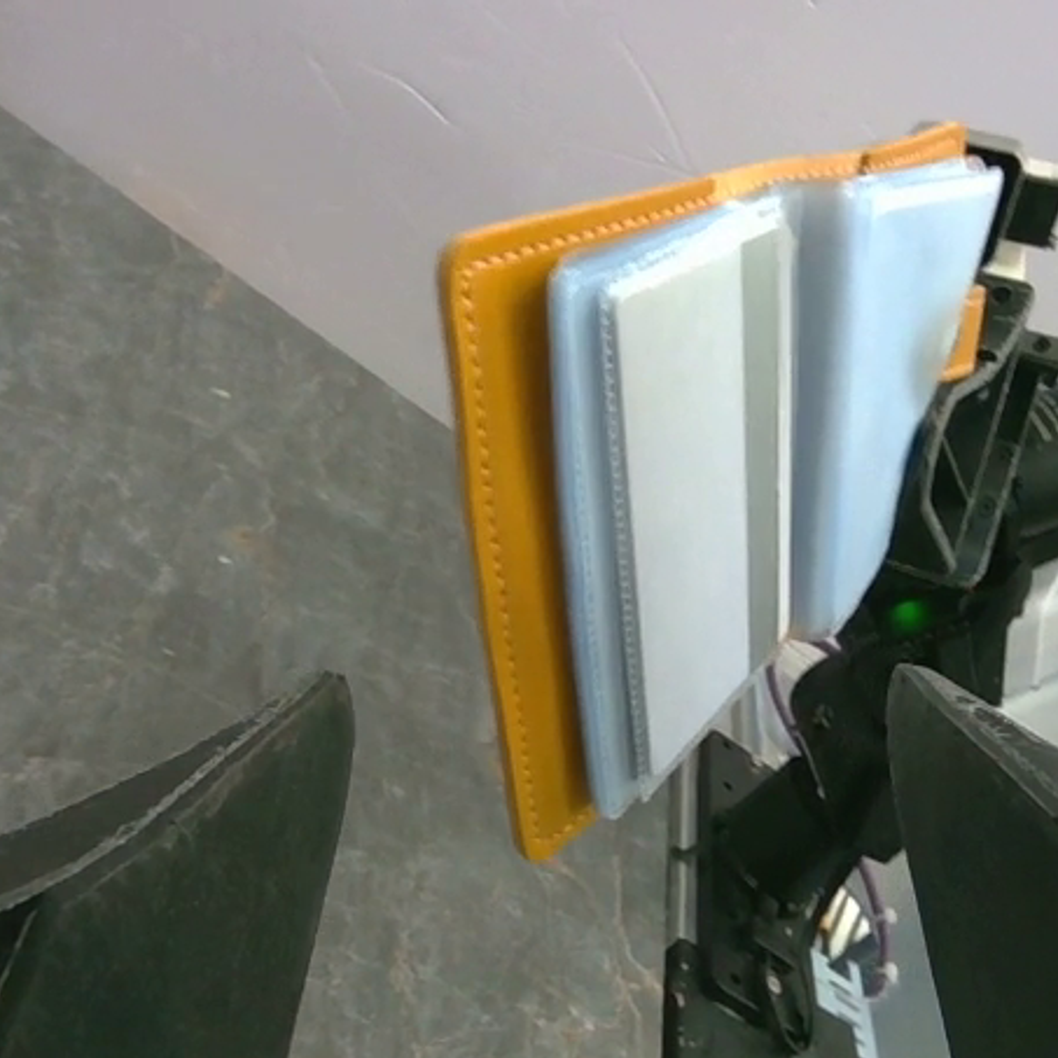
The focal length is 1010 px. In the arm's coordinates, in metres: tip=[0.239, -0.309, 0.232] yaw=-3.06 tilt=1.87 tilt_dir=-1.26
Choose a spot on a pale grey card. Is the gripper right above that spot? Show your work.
Pale grey card: pixel (685, 491)
Where the gripper would land: (520, 802)
Offset right in the image ≈ -0.002 m
Offset up in the image ≈ 0.028 m
Image right, in the arm's axes = (cos(yaw), sin(yaw)) = (cos(-3.06), sin(-3.06)) = (-0.997, -0.082)
Image up, in the arm's axes = (-sin(yaw), cos(yaw)) = (0.082, -0.997)
Move = offset right × image right + offset up × image up = -0.002 × (-0.997, -0.082) + 0.028 × (0.082, -0.997) = (0.004, -0.028) m
Target = tip + move = (0.239, -0.309) + (0.004, -0.028) = (0.243, -0.337) m
Length of the move = √(0.004² + (-0.028)²) = 0.028 m
Lined up (within 0.02 m)? 0.028 ≥ 0.02, so no
